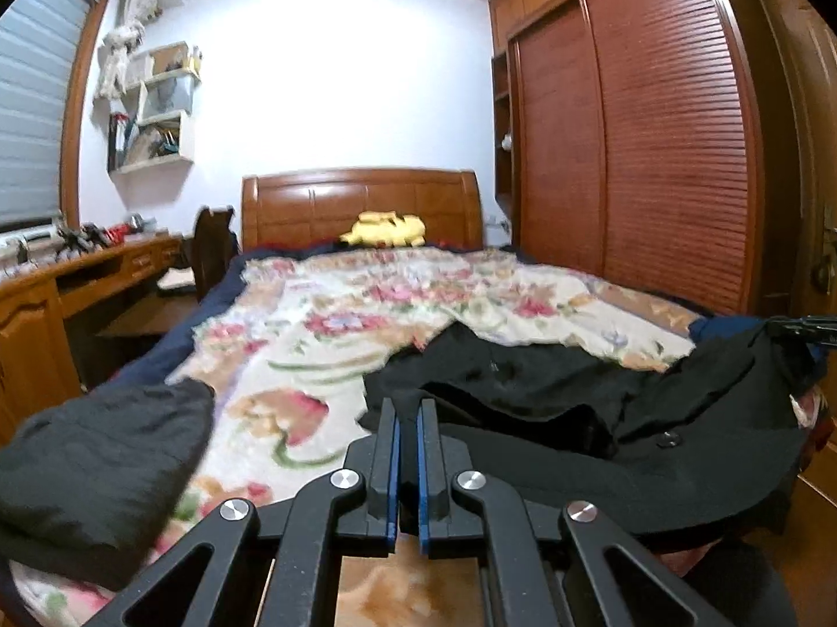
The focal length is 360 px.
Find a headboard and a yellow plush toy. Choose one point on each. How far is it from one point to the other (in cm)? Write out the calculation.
Headboard: pixel (297, 209), depth ~ 187.1 cm
Yellow plush toy: pixel (377, 230), depth ~ 180.6 cm
Offset across the image ~ 49.2 cm
Depth offset = 187.1 - 180.6 = 6.5 cm
Straight-line distance = sqrt(offset across the image**2 + depth offset**2) = sqrt(49.2**2 + 6.5**2) = 49.6 cm
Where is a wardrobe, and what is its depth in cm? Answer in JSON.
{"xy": [648, 167], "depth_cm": 94.0}
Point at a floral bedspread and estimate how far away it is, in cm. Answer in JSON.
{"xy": [284, 361], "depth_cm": 64.3}
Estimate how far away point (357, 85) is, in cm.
179.0
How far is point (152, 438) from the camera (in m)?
0.332
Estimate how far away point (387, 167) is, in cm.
200.3
